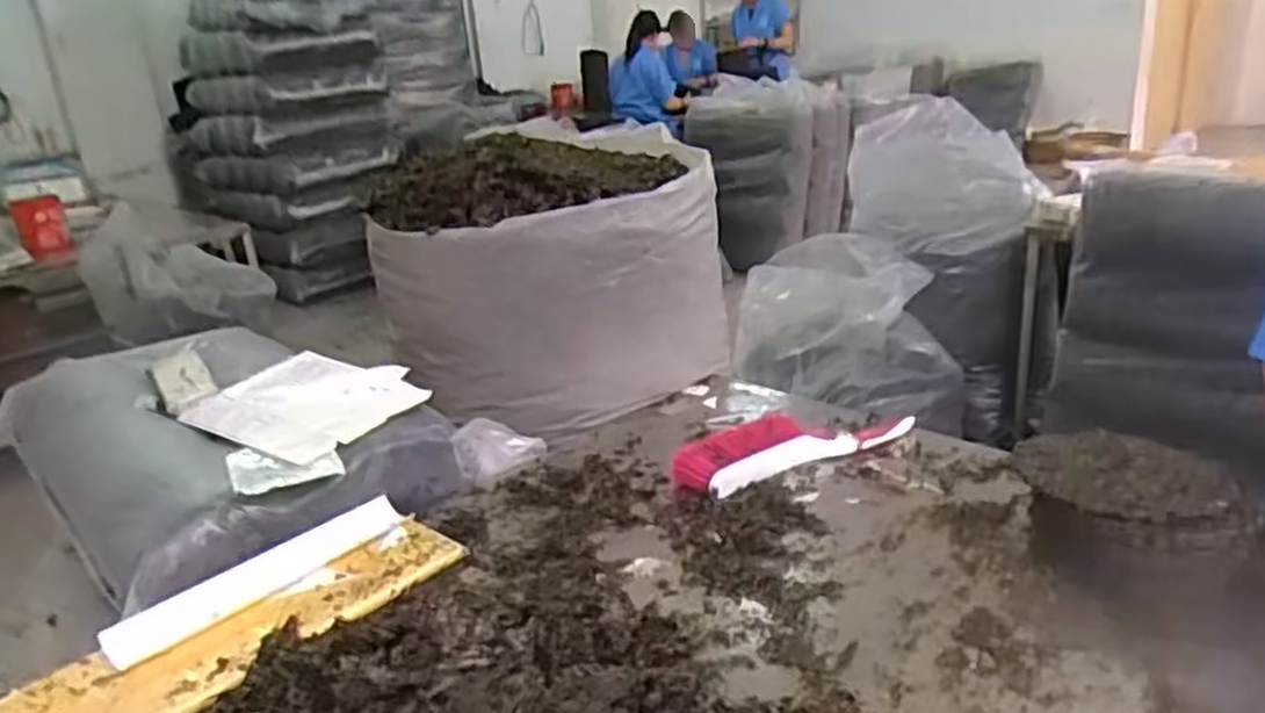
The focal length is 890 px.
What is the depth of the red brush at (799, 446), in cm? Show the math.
Opposite edges: (685, 490), (912, 415)
Physical size across the view ≈ 32.2 cm
Size in pixels = √((912 - 685)² + (490 - 415)²) = 239 px
Distance from the camera = focal length × physical size / size in pixels = 890 × 32.2 / 239 = 119.9 cm
